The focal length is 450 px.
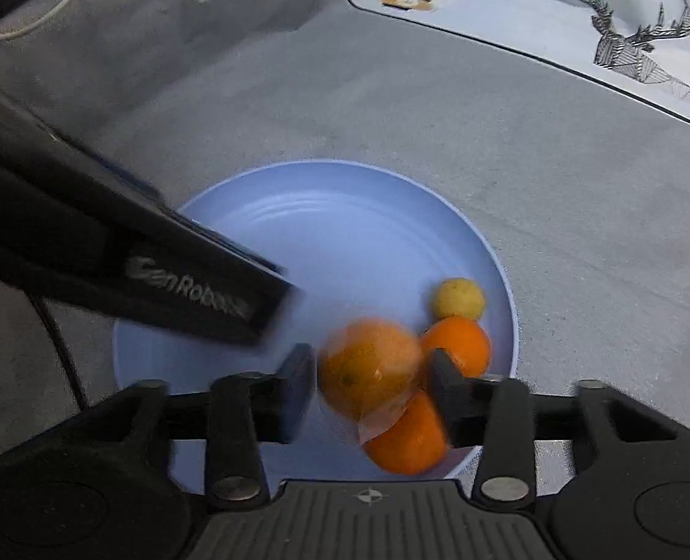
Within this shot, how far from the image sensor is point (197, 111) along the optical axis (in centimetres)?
31.0

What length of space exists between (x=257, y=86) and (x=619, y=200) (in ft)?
0.935

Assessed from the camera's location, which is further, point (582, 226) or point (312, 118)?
point (312, 118)

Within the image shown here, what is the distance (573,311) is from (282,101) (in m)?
0.250

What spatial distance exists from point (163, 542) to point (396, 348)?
0.298 feet

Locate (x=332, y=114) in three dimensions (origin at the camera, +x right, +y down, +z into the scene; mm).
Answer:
(-10, -120, 317)

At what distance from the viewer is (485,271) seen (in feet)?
0.747

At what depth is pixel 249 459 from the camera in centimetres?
6.8

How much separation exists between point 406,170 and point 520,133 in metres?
0.100

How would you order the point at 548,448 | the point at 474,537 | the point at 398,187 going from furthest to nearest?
the point at 398,187
the point at 548,448
the point at 474,537

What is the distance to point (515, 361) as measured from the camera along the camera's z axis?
196mm

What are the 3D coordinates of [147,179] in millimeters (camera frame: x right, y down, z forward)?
(-131, -64, 277)

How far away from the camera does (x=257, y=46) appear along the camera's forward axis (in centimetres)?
35.7

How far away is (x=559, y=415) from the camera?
0.085 metres

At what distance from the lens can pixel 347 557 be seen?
4.7cm

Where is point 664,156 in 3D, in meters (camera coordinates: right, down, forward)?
(0.261, -0.097, 0.296)

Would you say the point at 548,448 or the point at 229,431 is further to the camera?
the point at 548,448

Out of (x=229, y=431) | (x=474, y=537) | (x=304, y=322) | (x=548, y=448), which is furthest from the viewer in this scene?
(x=304, y=322)

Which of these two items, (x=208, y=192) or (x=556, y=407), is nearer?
(x=556, y=407)

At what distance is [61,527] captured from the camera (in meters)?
0.045

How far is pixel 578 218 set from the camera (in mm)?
269

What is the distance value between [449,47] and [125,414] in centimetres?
40.5
